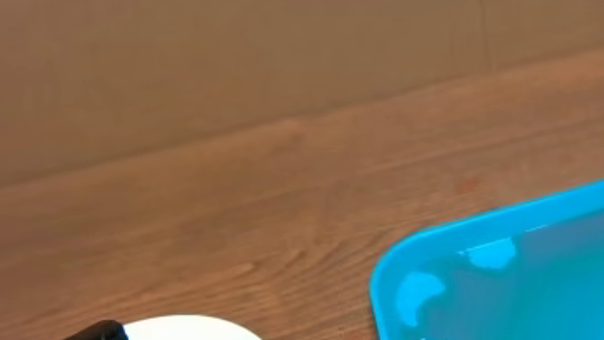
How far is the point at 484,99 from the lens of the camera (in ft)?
1.74

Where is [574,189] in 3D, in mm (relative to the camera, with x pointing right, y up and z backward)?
(186, -13, -346)

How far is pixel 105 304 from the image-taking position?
422mm

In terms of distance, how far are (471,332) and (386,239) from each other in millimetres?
111

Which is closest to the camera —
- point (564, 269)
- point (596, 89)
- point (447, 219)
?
point (564, 269)

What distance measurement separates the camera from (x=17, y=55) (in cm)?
61.4

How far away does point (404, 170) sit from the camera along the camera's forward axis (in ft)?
1.51

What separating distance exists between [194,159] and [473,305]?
37.4 cm

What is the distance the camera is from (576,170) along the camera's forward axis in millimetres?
387

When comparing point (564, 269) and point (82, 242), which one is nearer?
point (564, 269)

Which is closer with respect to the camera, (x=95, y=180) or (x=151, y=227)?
(x=151, y=227)

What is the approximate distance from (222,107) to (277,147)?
102 mm

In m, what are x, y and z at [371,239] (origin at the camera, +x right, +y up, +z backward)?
(0.051, -0.050, -0.394)

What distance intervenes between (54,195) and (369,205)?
1.191 feet

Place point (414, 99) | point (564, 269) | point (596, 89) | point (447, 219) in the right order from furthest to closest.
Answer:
point (414, 99) > point (596, 89) > point (447, 219) > point (564, 269)

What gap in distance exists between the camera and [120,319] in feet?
1.32

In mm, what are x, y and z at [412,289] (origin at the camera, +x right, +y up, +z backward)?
(69, -74, -332)

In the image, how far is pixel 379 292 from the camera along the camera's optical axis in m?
0.32

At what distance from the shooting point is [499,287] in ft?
1.02

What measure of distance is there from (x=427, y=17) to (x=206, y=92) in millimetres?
258

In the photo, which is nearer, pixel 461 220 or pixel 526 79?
pixel 461 220

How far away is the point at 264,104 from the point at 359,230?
10.51 inches

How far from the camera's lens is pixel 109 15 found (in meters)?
0.59
